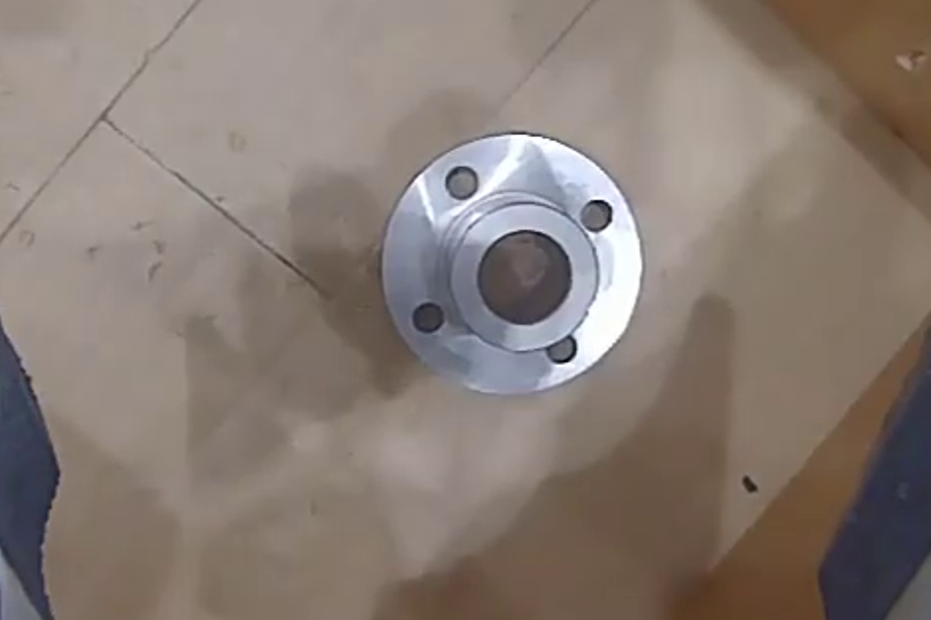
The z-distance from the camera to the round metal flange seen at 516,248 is 8.0 inches.
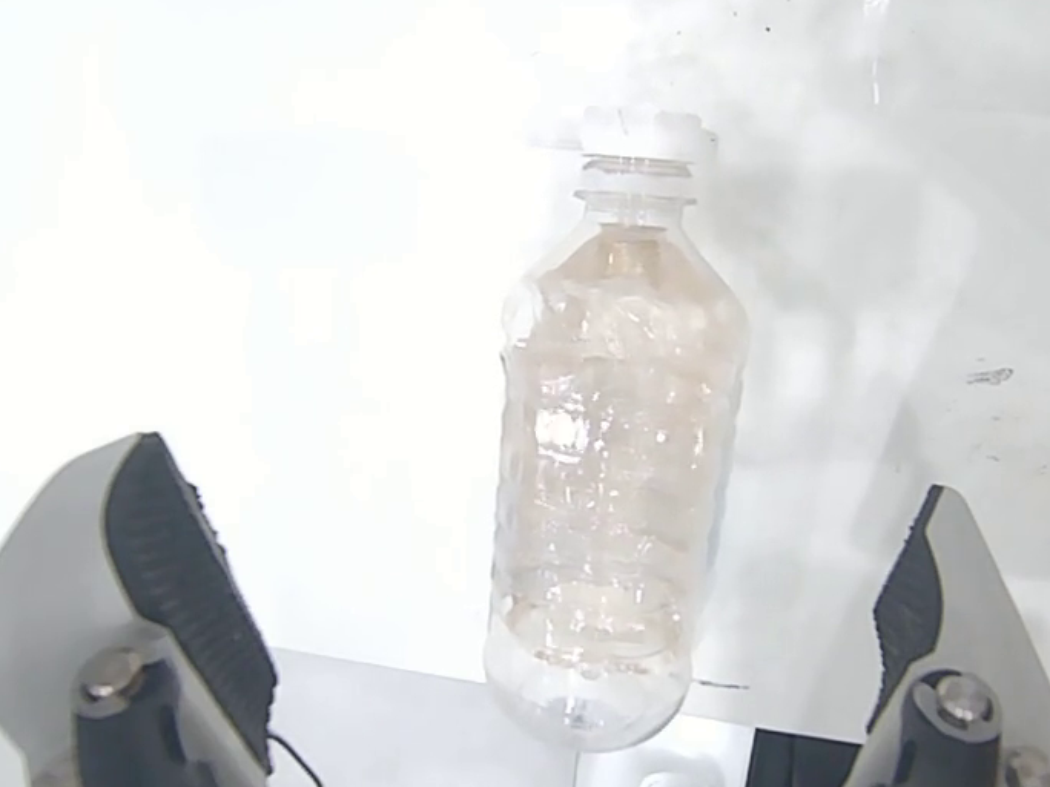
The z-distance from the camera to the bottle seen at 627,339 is 7.1 inches.
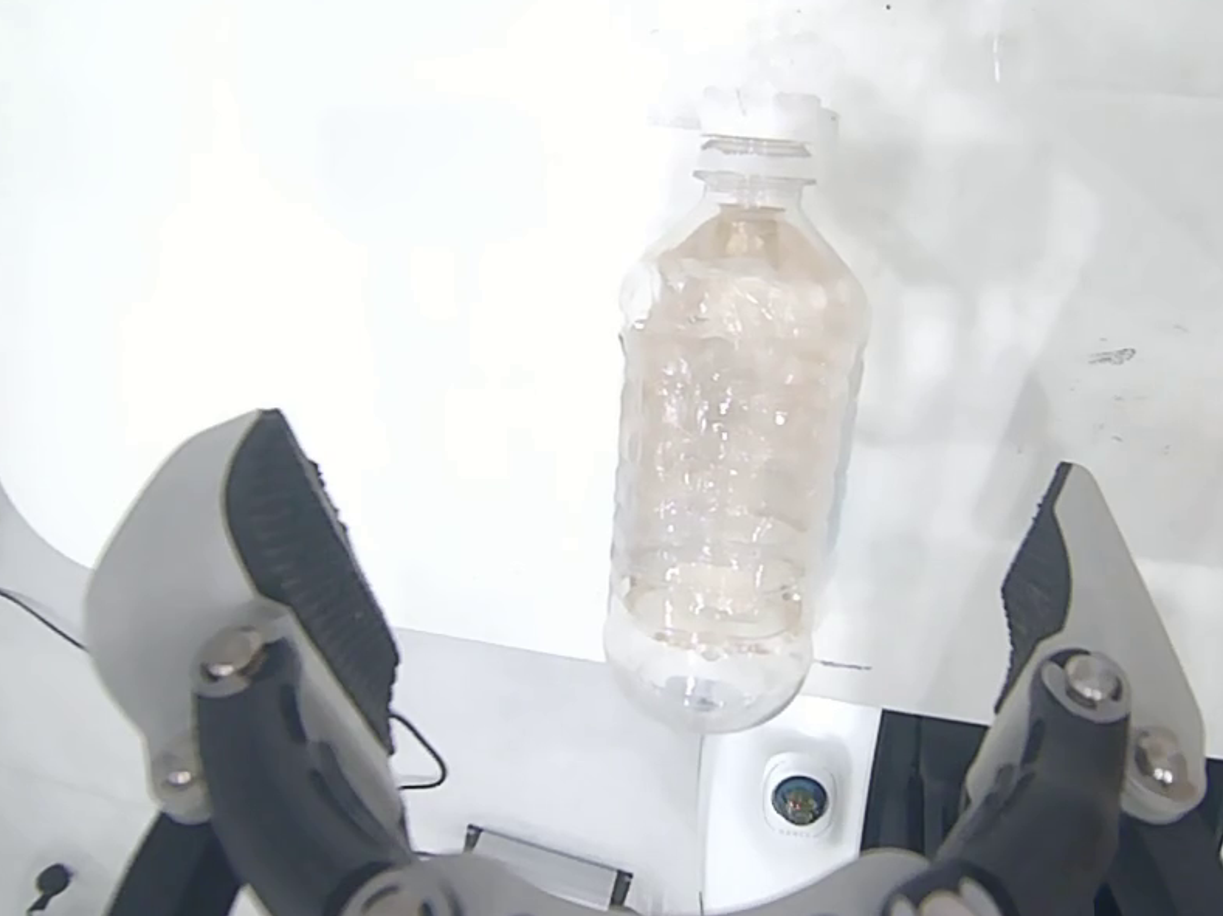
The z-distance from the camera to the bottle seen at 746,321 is 7.1 inches.
